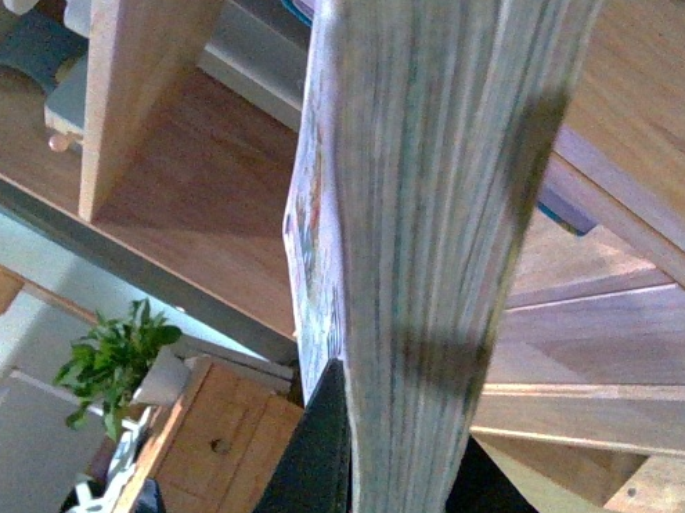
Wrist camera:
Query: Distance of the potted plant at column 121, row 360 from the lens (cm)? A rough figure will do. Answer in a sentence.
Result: Seen from the camera, the potted plant at column 121, row 360 lies at a depth of 140cm.
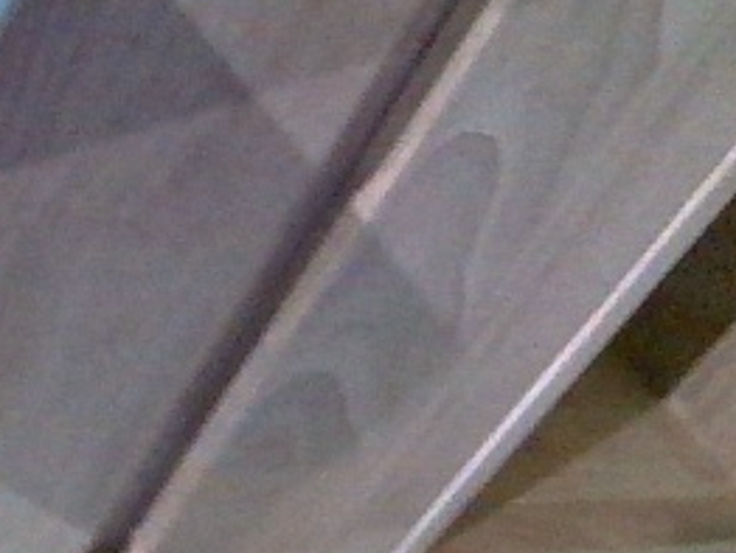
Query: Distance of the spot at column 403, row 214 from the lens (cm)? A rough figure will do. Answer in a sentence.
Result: Seen from the camera, the spot at column 403, row 214 lies at a depth of 34cm.
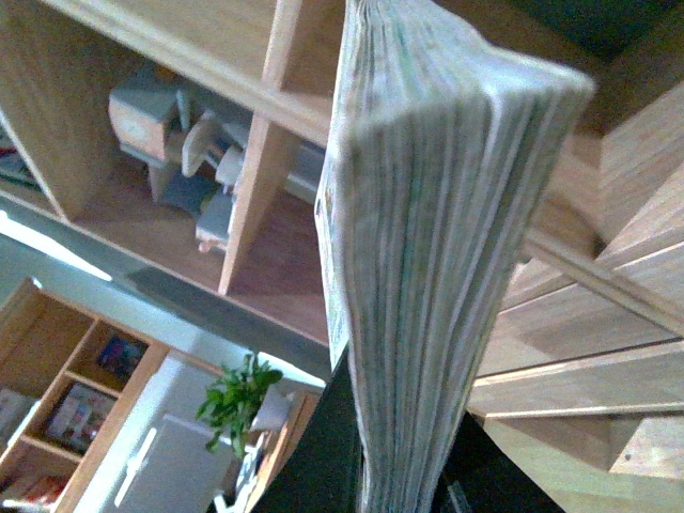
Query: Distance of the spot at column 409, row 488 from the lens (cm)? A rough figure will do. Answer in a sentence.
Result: Seen from the camera, the spot at column 409, row 488 lies at a depth of 7cm.
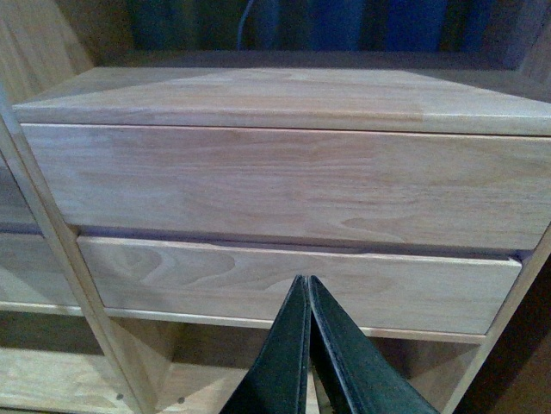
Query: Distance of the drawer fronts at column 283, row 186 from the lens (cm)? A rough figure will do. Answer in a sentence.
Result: Seen from the camera, the drawer fronts at column 283, row 186 lies at a depth of 35cm.
